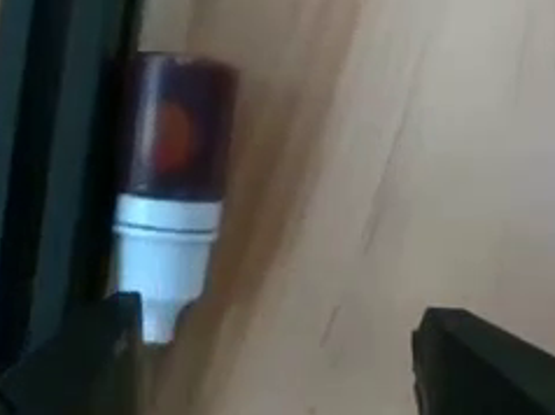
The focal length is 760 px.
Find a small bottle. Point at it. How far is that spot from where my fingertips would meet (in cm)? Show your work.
Where the fingertips would meet: at (289, 330), depth ≈ 11.0 cm
Small bottle: at (183, 87), depth ≈ 12.3 cm
Forward = object depth - fingertip depth = 12.3 - 11.0 = 1.3 cm
Right of the fingertips ≈ -1.6 cm
Down from the fingertips ≈ -3.7 cm
Distance = √(forward² + right² + down²) = √(1.3² + (-1.6)² + (-3.7)²) = 4.2 cm
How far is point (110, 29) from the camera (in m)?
0.126
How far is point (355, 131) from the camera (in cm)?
13.3
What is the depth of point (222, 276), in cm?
13.7
